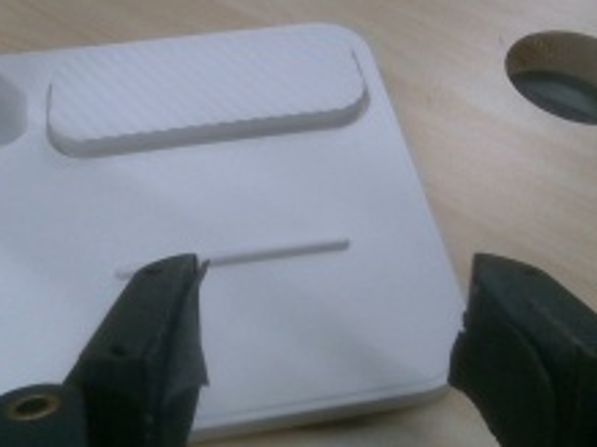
Prompt: What is the distance between the camera and the point at (x=467, y=110), in millimetres? No need to be exact.
Response: 200 millimeters.

Prompt: Tell me if the point at (x=472, y=186) is nearer to the camera than 70 millimeters.
Response: No.

Prompt: What's the depth of the point at (x=102, y=290) in this frame, in millimetres? No need to be exact.
Response: 134 millimeters.

Prompt: Range to the point at (x=579, y=9), in millimetres? No need to be exact.
Response: 238 millimeters.

Prompt: Any idea how far the point at (x=99, y=72) is from the point at (x=333, y=134), in millimetres? No need to be exact.
Response: 69 millimeters.

Prompt: Relative to the camera, is the point at (x=333, y=134) nearer than the point at (x=9, y=6)?
Response: Yes.

